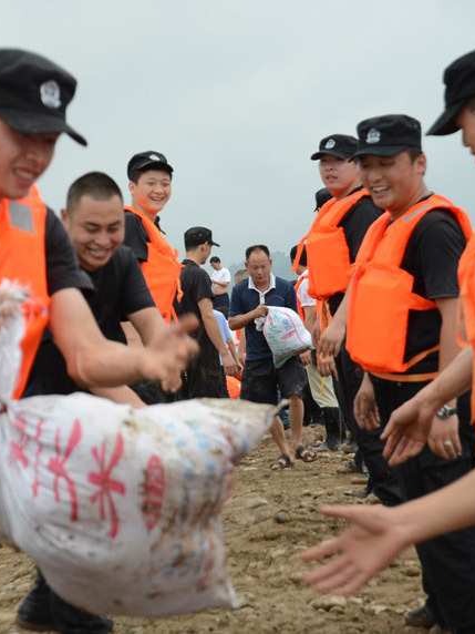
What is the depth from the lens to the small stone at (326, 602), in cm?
418.4
